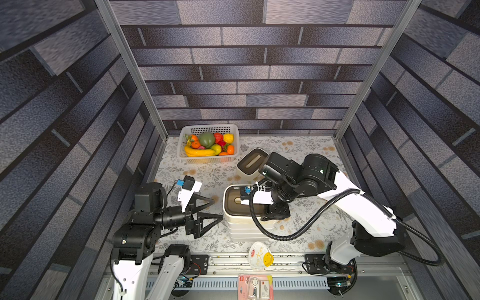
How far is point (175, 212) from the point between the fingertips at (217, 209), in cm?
12.6
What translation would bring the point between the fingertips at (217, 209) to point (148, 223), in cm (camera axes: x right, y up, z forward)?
-15.3, 0.1, -11.5
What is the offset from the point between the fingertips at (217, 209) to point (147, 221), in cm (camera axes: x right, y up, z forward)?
-15.7, 0.6, -11.6
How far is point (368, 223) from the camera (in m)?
0.407
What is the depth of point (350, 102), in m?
1.077
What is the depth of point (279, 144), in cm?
118.7
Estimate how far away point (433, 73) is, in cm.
63.9
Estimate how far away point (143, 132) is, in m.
1.022
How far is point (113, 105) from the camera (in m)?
0.777
